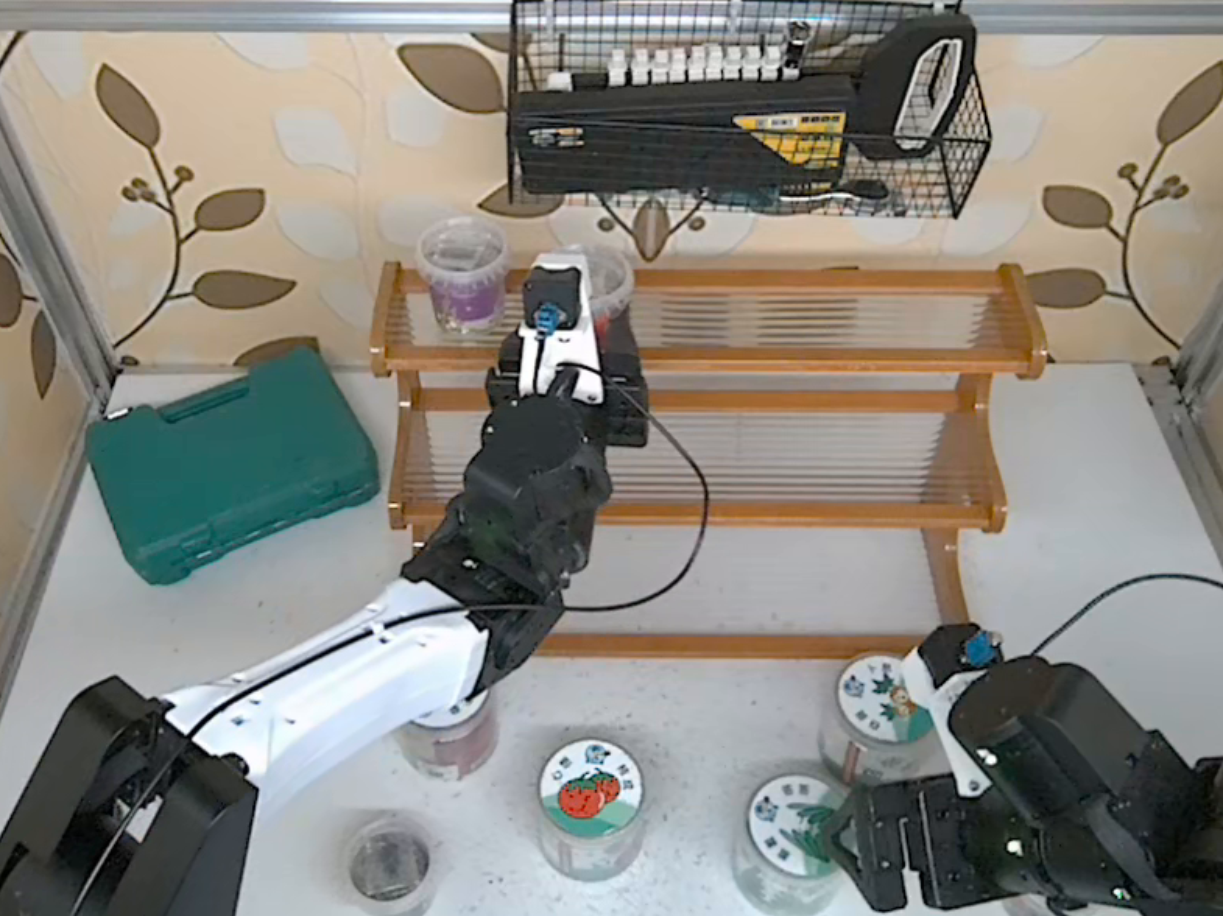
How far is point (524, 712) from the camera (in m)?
0.982
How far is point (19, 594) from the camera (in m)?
1.117
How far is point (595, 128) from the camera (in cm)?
84.2
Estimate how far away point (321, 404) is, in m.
1.152
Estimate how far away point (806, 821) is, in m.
0.827
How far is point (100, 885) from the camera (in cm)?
48.0
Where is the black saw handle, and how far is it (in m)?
(899, 45), 0.840 m
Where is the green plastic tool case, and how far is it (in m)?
(232, 469), 1.115 m
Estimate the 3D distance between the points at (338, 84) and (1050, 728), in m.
0.797
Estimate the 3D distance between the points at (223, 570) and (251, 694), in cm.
59.8
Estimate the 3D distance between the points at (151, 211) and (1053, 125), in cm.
84.8
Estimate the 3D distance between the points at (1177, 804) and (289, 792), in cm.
39.8
